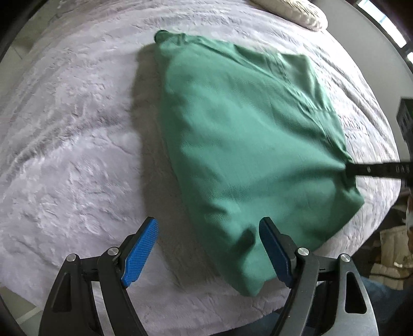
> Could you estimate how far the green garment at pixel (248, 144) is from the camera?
~0.137 m
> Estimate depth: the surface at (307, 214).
~0.136 m
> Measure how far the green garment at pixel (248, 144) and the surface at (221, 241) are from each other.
~0.086 m
